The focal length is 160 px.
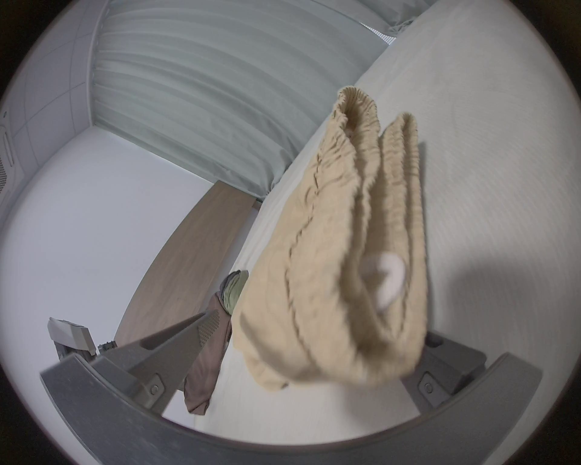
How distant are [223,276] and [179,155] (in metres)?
1.117

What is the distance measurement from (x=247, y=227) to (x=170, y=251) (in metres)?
0.590

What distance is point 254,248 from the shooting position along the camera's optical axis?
558 millimetres

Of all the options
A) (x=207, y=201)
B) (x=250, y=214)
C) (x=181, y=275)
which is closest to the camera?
(x=181, y=275)

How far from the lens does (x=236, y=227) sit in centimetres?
115.8

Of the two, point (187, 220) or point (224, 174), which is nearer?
point (187, 220)

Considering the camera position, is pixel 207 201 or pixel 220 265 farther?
pixel 207 201

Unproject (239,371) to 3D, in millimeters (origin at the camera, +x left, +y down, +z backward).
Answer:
(77, 213, -188)

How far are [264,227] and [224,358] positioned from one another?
17.78 inches

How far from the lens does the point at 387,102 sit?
0.552 feet

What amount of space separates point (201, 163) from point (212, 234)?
667 millimetres

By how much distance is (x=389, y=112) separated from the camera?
0.157 m

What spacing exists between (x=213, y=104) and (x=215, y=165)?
1.656ft

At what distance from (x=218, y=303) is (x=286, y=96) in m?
1.094

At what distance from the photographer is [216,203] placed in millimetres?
1174

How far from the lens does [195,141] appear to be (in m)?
1.042

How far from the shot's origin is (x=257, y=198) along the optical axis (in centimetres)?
138.4

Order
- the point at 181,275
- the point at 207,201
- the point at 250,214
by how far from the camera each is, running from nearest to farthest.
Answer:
the point at 181,275
the point at 207,201
the point at 250,214

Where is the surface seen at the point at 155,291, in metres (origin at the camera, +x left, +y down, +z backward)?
(0.771, 0.335, -0.698)

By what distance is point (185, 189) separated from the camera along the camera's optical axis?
1.172 metres

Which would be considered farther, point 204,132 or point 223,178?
point 223,178

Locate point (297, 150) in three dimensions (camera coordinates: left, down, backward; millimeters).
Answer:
(-55, -574, -1020)

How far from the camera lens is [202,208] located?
1.096 metres
